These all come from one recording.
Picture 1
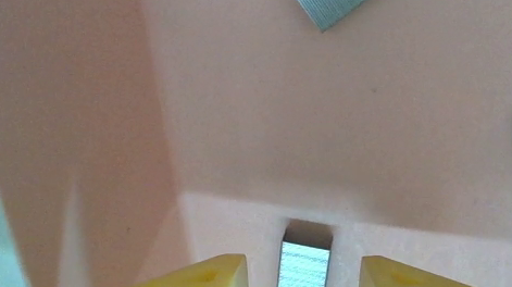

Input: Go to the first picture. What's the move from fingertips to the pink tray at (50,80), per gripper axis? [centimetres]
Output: Left: 4.4 centimetres, then up: 4.6 centimetres, then back: 0.0 centimetres
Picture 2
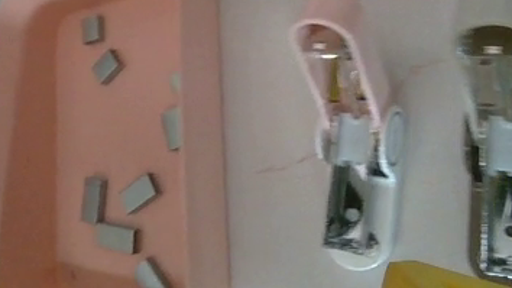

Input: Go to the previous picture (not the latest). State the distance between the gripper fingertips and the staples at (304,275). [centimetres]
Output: 1.6 centimetres
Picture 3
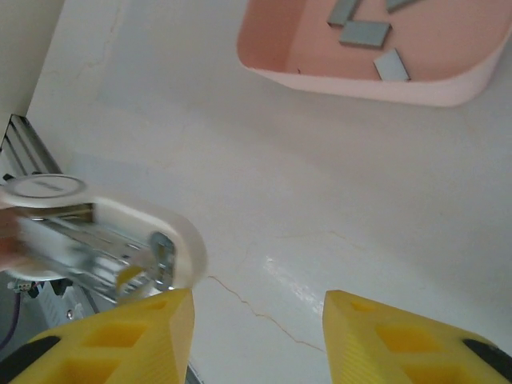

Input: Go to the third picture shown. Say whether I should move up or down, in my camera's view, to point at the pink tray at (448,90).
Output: Up
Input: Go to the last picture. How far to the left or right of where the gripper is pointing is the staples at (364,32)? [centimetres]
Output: Right: 5.9 centimetres
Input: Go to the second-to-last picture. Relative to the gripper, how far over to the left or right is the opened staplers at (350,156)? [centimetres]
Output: Right: 6.3 centimetres
